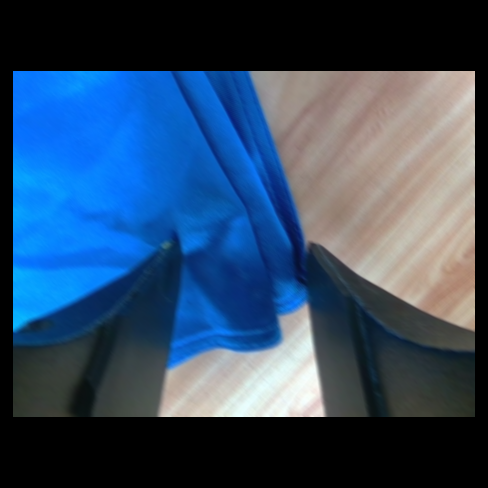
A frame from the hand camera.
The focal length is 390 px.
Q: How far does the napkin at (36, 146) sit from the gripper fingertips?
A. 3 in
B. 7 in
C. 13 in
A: A.
